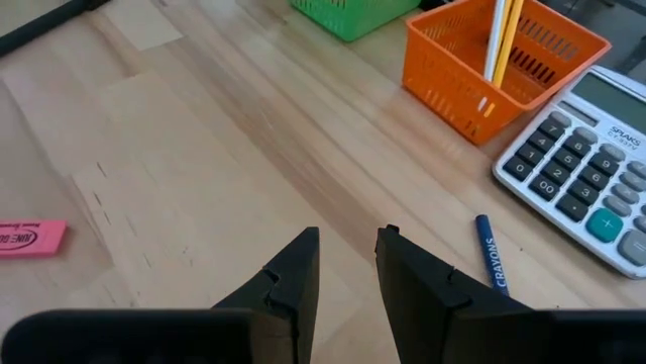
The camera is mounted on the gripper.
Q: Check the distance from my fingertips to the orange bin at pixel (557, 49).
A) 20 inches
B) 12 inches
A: B
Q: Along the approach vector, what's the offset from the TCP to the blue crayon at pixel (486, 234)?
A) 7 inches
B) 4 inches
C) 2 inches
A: B
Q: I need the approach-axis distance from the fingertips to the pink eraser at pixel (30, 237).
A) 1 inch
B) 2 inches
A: B
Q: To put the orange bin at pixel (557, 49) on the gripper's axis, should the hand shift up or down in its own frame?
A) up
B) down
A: A
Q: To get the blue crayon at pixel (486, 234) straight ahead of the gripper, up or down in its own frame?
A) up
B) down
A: B
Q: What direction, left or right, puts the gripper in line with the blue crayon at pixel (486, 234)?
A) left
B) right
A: B
